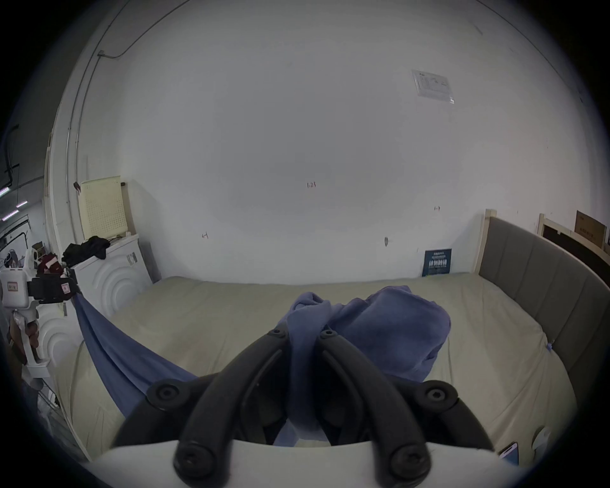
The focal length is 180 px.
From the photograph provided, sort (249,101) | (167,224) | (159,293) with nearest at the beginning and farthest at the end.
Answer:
(249,101)
(159,293)
(167,224)

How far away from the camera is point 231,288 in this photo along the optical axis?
0.889m

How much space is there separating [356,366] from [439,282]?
2.969ft

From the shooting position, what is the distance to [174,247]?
1.020 metres

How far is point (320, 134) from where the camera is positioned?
2.286 feet

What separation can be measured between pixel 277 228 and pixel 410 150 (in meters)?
0.728

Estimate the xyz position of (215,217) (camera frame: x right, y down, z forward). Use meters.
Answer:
(-0.490, -0.145, 0.900)

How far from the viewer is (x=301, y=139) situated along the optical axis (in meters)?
0.716

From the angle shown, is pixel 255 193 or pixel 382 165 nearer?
pixel 382 165

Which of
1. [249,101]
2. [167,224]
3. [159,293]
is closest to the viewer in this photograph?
[249,101]

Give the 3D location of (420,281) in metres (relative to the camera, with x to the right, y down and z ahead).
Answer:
(0.563, 0.179, 0.757)

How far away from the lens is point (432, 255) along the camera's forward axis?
2.602 ft

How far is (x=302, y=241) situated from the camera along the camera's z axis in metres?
0.869

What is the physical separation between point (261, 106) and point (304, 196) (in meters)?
0.494

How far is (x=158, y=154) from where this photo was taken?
0.817 meters

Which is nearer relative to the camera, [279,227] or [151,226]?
[279,227]

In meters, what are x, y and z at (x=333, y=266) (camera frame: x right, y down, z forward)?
(0.142, 0.111, 0.888)

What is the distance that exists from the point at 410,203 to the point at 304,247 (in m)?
0.553

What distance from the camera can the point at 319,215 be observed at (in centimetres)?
81.8

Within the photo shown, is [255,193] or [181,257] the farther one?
[181,257]

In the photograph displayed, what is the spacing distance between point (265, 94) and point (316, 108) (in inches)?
10.50

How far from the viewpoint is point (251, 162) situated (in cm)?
77.9

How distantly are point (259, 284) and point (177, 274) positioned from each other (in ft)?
2.346
